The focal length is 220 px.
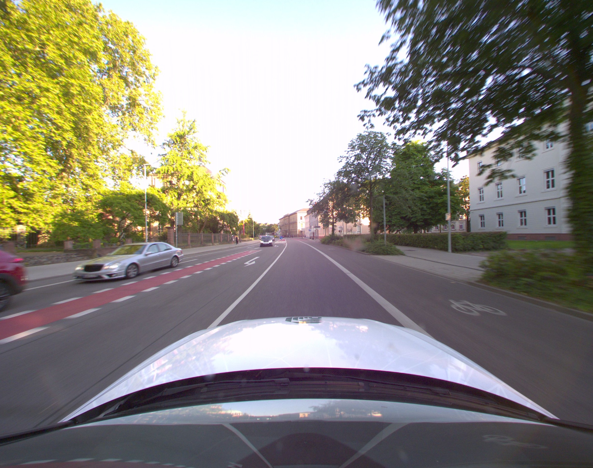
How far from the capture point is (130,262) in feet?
28.6

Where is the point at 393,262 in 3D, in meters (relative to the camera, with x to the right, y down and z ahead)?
(5.05, 1.59, 12.02)

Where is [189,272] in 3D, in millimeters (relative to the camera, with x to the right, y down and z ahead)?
(-5011, 1753, 9963)

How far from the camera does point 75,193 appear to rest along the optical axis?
2967 cm

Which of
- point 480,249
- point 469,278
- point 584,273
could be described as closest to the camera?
point 584,273

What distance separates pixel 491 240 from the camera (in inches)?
626

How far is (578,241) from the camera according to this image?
4745 millimetres

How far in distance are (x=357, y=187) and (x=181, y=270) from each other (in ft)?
48.9

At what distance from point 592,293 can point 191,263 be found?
1527 cm

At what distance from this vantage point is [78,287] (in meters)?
7.64

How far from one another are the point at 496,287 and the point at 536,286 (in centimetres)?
81

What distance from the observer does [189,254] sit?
2127 cm

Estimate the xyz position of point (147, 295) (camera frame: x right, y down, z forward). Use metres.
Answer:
(-4.20, 1.69, 6.08)

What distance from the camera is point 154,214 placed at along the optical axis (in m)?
25.5

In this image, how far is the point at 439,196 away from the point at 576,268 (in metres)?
24.6

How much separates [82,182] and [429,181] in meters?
52.8

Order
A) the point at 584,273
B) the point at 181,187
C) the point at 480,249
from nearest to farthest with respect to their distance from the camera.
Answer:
the point at 584,273
the point at 480,249
the point at 181,187

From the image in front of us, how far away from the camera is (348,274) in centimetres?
841

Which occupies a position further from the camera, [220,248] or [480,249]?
[220,248]

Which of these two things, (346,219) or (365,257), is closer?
(365,257)

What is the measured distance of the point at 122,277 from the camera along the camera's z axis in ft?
27.3

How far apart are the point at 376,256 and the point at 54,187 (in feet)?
128
